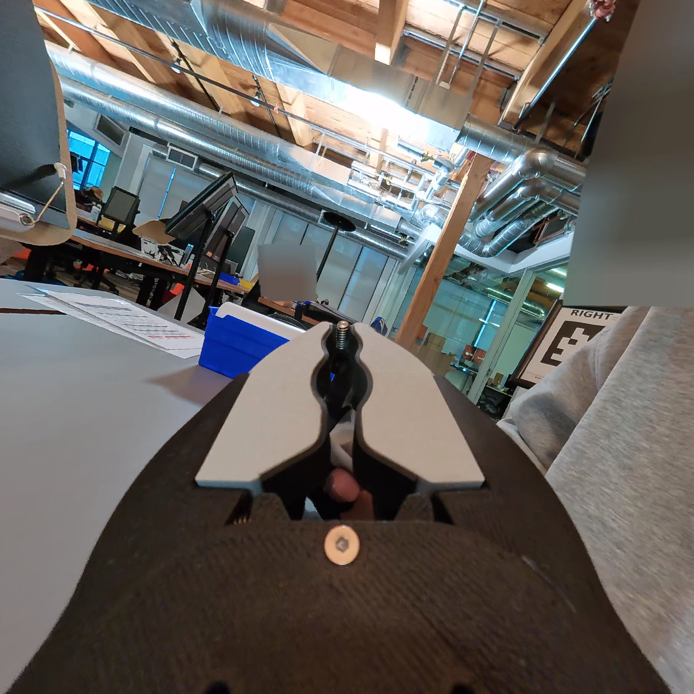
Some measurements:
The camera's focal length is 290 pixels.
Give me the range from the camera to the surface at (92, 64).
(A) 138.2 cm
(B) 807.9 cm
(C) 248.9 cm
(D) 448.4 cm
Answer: D
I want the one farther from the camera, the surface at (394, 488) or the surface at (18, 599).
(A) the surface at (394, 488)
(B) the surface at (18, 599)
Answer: B
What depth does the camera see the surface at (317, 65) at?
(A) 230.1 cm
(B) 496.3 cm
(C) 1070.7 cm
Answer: A
